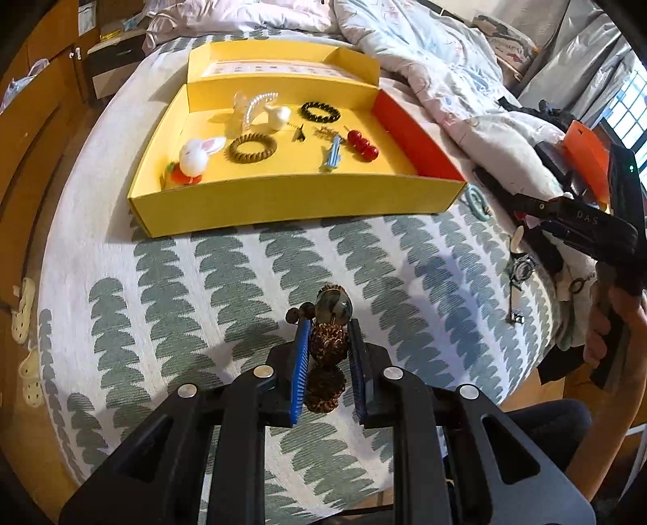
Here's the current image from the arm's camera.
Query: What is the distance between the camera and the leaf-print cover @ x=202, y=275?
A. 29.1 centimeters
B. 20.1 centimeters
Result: B
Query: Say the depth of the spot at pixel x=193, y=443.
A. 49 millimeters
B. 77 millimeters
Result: A
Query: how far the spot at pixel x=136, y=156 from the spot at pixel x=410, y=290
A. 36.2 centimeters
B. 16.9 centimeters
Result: A
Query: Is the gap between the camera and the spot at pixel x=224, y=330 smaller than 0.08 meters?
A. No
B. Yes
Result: A
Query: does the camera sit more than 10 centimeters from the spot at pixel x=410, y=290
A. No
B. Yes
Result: B
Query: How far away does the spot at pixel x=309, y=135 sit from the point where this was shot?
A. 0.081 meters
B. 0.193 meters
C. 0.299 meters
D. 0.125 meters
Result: C
